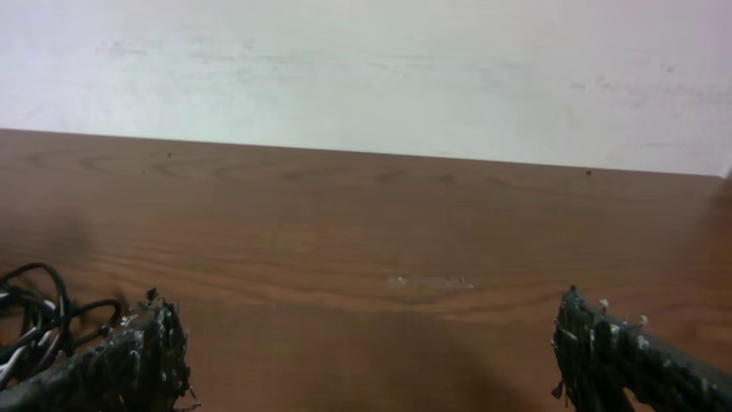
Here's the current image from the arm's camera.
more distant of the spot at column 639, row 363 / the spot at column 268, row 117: The spot at column 268, row 117.
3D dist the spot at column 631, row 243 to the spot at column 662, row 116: 26 cm.
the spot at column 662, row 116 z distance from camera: 56 cm.
